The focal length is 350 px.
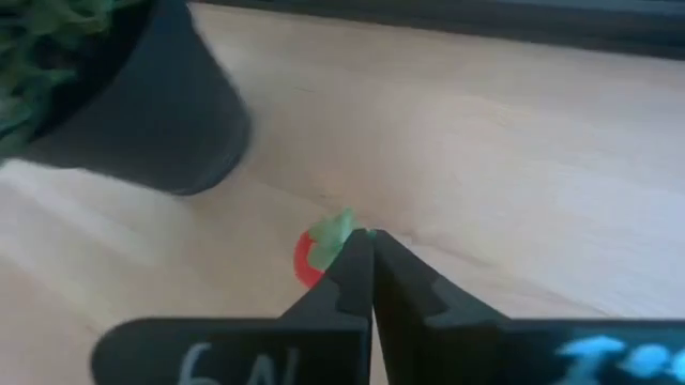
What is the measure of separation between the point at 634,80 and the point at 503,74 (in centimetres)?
4.6

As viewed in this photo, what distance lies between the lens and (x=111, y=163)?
12.8 cm

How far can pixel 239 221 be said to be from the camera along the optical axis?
6.45 inches

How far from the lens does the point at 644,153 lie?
0.12 m

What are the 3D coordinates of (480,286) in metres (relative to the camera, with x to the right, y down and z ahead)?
(0.049, 0.034, 0.123)

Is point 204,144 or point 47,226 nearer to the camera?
point 204,144

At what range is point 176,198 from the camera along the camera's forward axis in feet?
0.59

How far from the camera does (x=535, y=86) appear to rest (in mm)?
143

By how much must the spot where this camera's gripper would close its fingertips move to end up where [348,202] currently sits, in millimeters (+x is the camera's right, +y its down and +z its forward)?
(-8, -14, 41)

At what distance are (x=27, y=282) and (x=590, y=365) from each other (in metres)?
0.26

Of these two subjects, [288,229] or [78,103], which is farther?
[288,229]

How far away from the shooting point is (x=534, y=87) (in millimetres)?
143

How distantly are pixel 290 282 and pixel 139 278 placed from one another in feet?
0.27

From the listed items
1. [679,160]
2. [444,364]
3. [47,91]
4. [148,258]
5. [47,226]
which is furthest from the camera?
[47,226]

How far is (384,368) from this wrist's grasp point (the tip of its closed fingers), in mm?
47

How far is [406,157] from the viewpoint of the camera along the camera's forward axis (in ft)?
0.49

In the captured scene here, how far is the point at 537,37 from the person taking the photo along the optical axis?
5.79 inches

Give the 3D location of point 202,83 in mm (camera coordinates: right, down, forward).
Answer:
(-57, -44, 141)

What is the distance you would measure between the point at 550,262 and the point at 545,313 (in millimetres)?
17

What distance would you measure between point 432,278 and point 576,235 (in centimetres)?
7.8

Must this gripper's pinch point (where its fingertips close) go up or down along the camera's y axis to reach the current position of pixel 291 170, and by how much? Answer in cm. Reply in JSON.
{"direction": "up", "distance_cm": 2.8}

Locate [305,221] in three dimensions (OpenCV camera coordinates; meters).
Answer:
(-0.016, 0.014, 0.153)

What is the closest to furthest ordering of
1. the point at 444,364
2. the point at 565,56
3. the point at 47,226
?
the point at 444,364 < the point at 565,56 < the point at 47,226

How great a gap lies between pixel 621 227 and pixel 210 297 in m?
0.16

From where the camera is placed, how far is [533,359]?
1.39 inches

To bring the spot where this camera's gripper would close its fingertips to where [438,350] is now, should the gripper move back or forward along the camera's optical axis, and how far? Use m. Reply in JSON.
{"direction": "back", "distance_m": 0.052}

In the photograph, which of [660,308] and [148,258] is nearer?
[660,308]
